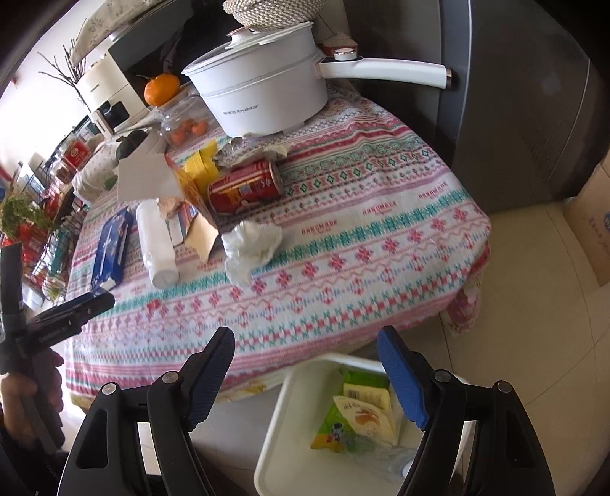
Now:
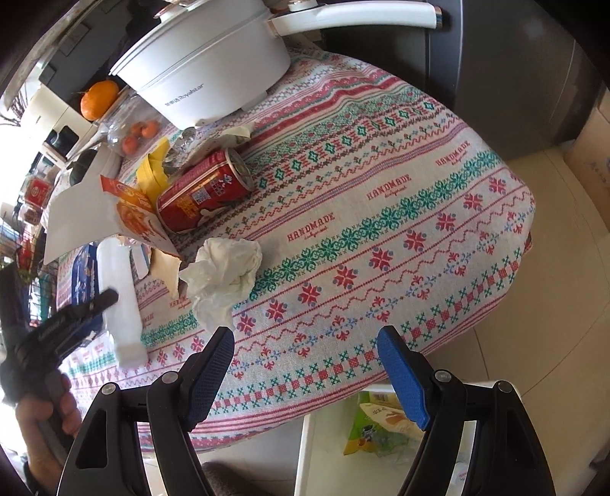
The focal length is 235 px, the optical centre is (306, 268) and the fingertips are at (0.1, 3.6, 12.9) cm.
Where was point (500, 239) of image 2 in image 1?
[455, 251]
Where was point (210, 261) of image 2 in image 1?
[244, 234]
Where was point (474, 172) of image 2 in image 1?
[444, 204]
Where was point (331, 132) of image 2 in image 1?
[346, 164]
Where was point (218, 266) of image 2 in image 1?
[250, 238]
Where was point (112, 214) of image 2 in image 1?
[177, 185]
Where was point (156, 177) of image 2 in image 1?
[208, 169]
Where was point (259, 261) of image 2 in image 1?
[279, 242]
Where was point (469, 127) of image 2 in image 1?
[451, 172]
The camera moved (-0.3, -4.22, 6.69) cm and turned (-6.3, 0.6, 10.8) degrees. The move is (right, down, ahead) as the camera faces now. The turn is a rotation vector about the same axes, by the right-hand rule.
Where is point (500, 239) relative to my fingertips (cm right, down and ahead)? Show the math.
Match in image 1: (455, 251)
Lens distortion: too large to triangulate
Estimated depth ≈ 12.1 cm
Right of the camera ≈ 13.5 cm
Down from the camera ≈ -2.0 cm
Offset = (right, down, depth) - fingertips = (13.5, -2.0, 12.1) - (0.1, 3.6, 12.9) = (13.4, -5.6, -0.8) cm
Would the fingertips close on that exact spot? no
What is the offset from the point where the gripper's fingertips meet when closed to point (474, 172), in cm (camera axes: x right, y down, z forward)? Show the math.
Match in image 1: (444, 204)
Lens distortion: too large to triangulate
Estimated depth ≈ 13.8 cm
Right of the camera ≈ 13.1 cm
Down from the camera ≈ -7.5 cm
Offset = (right, down, depth) - fingertips = (13.1, -7.5, 13.8) - (0.1, 3.6, 12.9) = (13.0, -11.1, 0.9) cm
Would the fingertips close on that exact spot? no
